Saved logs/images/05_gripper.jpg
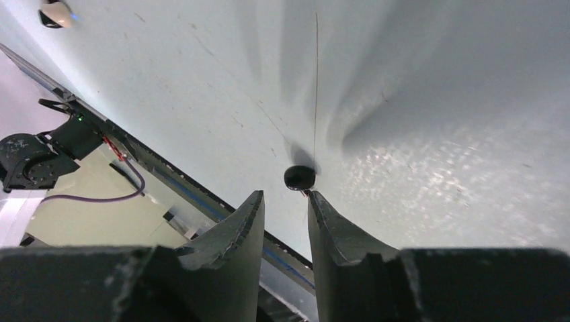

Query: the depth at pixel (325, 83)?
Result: 4.6 in
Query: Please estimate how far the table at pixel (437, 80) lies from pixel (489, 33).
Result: 0.7 in
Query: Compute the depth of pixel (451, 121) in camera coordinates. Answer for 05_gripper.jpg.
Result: 3.7 in
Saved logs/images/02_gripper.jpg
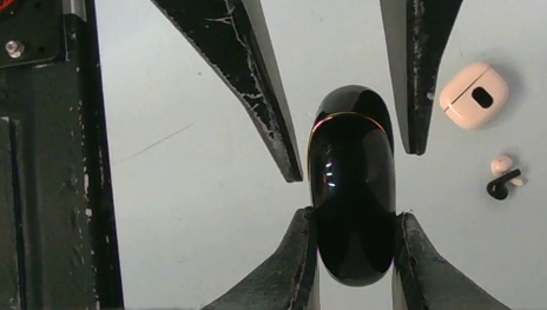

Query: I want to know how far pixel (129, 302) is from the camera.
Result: 17.2 in
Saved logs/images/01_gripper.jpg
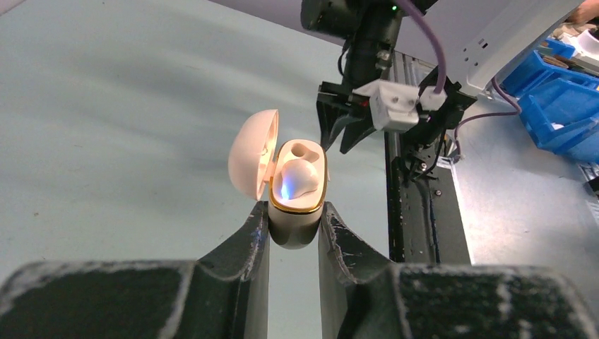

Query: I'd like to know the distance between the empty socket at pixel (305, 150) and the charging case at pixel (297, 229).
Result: 1.3 in
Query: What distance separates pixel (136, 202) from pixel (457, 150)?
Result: 23.2 in
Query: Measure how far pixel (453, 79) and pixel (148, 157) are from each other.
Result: 19.0 in
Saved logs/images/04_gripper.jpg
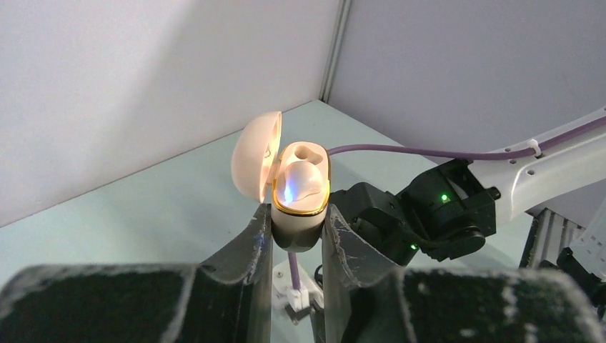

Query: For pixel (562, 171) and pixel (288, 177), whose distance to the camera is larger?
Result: pixel (562, 171)
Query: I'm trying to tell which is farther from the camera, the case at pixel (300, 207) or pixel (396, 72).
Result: pixel (396, 72)
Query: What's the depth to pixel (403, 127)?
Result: 37.5 in
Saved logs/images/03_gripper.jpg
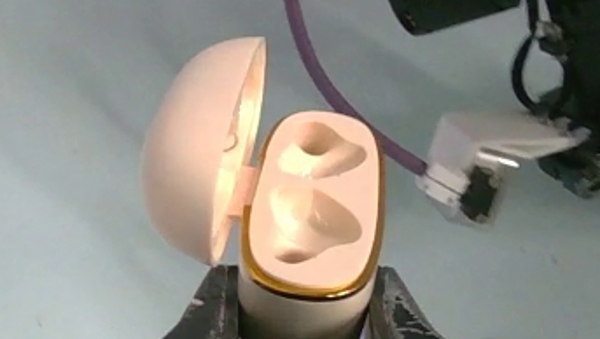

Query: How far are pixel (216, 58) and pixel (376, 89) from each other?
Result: 14.7 in
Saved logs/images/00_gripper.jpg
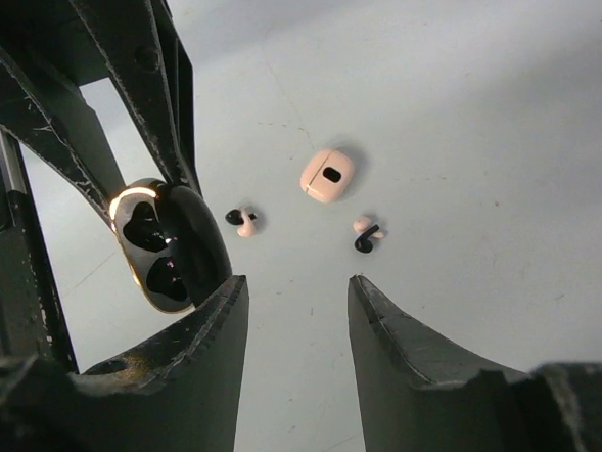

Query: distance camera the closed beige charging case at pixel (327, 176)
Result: 17.5 in
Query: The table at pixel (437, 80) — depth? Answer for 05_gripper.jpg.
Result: 3.4 in
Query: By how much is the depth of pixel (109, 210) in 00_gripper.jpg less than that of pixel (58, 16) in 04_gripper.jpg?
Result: 10.2 in
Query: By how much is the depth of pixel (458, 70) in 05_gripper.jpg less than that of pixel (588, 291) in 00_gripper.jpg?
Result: 12.9 in
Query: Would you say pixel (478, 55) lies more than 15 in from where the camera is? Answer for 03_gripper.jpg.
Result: yes
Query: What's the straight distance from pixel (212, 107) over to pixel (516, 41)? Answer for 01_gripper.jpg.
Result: 18.4 in
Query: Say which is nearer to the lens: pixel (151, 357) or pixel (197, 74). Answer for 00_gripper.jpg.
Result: pixel (151, 357)
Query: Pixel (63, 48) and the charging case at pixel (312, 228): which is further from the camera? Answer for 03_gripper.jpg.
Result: pixel (63, 48)
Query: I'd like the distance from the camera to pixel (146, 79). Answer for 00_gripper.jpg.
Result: 5.7 in
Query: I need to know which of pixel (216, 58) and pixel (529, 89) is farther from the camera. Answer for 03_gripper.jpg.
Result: pixel (529, 89)
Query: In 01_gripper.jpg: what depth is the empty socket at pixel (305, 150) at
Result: 5.0 in
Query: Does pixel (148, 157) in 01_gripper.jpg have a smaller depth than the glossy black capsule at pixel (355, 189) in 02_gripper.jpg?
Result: no
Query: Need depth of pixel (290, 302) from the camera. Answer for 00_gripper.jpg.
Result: 17.2 in
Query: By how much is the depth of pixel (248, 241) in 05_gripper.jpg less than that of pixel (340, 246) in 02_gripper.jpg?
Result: 0.9 in
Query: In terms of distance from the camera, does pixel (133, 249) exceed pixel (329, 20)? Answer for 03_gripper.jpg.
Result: no
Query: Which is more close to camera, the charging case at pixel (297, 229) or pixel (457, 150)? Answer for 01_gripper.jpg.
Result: the charging case at pixel (297, 229)
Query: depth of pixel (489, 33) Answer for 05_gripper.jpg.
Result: 2.8 in
